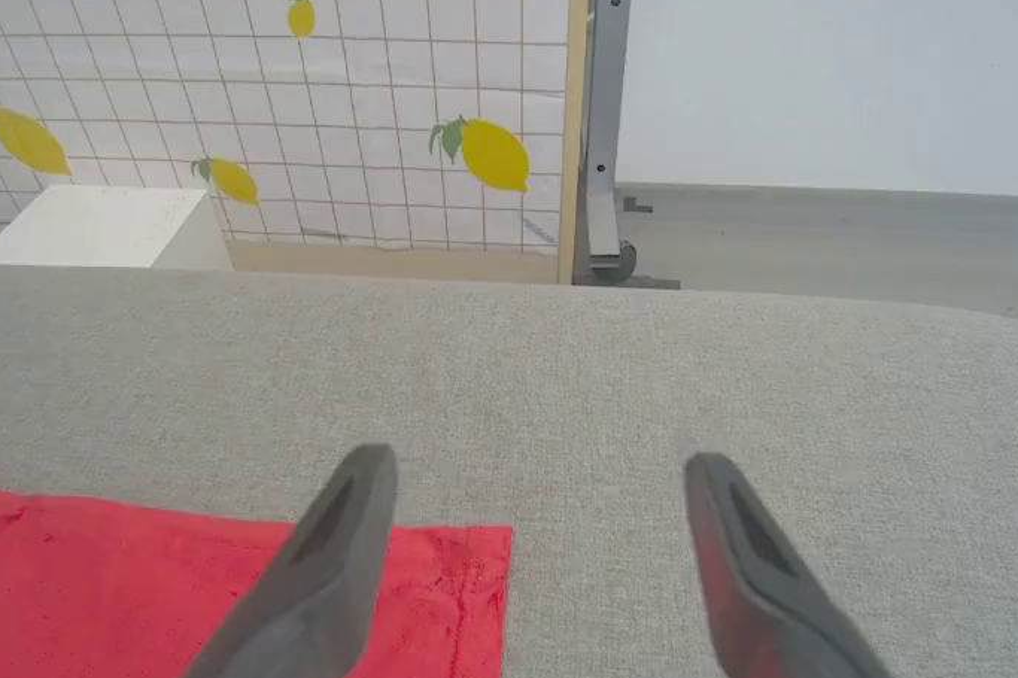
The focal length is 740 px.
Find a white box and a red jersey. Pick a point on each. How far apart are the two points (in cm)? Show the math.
White box: pixel (94, 228), depth ≈ 89.3 cm
Red jersey: pixel (3, 583), depth ≈ 28.3 cm
Gap in the image plane ≈ 42.2 cm
Depth gap = 89.3 - 28.3 = 61.0 cm
Distance = √(gap in the image plane² + depth gap²) = √(42.2² + 61.0²) = 74.2 cm
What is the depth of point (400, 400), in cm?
36.3
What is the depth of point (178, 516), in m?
0.302
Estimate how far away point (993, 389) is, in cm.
38.3
